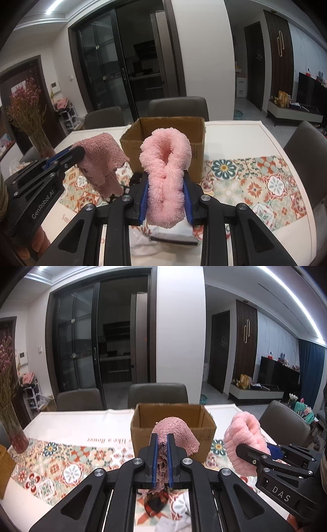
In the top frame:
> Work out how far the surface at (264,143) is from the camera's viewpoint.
About 43.8 cm.
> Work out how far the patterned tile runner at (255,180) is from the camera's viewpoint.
About 31.9 cm.
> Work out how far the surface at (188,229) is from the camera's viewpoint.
About 25.3 cm.
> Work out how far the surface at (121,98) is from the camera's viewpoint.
About 168.8 cm.
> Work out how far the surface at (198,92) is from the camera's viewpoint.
About 135.5 cm.
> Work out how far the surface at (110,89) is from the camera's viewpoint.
About 161.0 cm.
